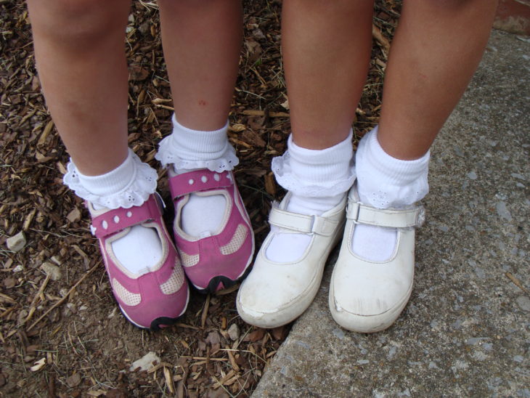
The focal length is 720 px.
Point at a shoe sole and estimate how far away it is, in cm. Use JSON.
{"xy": [367, 319], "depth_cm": 64.8}
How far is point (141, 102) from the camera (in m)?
0.89
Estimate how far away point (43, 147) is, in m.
0.85
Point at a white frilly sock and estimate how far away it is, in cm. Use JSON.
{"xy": [385, 192], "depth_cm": 65.6}
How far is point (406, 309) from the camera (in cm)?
68.5
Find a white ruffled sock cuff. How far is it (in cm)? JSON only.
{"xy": [115, 184], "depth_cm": 65.9}
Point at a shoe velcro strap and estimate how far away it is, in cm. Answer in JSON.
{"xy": [385, 216], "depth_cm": 67.5}
